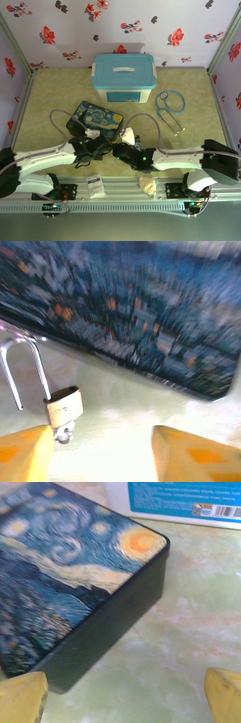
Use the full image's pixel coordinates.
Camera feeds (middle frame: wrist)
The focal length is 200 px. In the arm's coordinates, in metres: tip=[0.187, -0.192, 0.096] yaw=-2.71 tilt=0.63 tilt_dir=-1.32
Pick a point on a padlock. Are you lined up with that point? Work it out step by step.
Padlock: at (64, 409)
Where the gripper would land if it went straight down: (89, 404)
Error right in the picture ~ -0.021 m
Error up in the picture ~ -0.002 m
Picture right, in the arm's axes = (cos(yaw), sin(yaw)) = (cos(-2.71), sin(-2.71)) = (-0.908, -0.418)
Picture up, in the arm's axes = (-sin(yaw), cos(yaw)) = (0.418, -0.908)
Move = error right * picture right + error up * picture up = -0.021 * (-0.908, -0.418) + (-0.002) * (0.418, -0.908) = (0.018, 0.011) m
Target = tip + move = (0.187, -0.192) + (0.018, 0.011) = (0.205, -0.181) m
Distance to move = sqrt(0.018**2 + 0.011**2) = 0.021 m
Lined up (within 0.02 m)? 0.021 >= 0.02, so no
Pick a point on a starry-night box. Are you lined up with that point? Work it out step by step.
Starry-night box: at (129, 306)
Where the gripper would land if it went straight down: (89, 404)
Error right in the picture ~ 0.013 m
Error up in the picture ~ 0.058 m
Picture right, in the arm's axes = (cos(yaw), sin(yaw)) = (cos(-2.71), sin(-2.71)) = (-0.908, -0.418)
Picture up, in the arm's axes = (-sin(yaw), cos(yaw)) = (0.418, -0.908)
Move = error right * picture right + error up * picture up = 0.013 * (-0.908, -0.418) + 0.058 * (0.418, -0.908) = (0.012, -0.058) m
Target = tip + move = (0.187, -0.192) + (0.012, -0.058) = (0.199, -0.250) m
Distance to move = sqrt(0.012**2 + (-0.058)**2) = 0.059 m
Lined up (within 0.02 m)? 0.059 >= 0.02, so no
